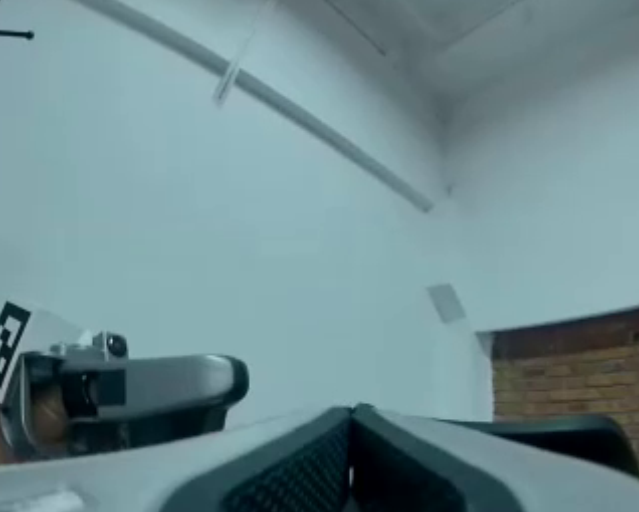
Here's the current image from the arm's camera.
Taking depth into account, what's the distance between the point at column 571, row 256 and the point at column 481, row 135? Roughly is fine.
1075 mm

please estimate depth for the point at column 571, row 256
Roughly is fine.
1171 mm

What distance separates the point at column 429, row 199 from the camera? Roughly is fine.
1705 mm

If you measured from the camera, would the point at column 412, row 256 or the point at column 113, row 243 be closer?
the point at column 113, row 243

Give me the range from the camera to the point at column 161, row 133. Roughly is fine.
930 mm

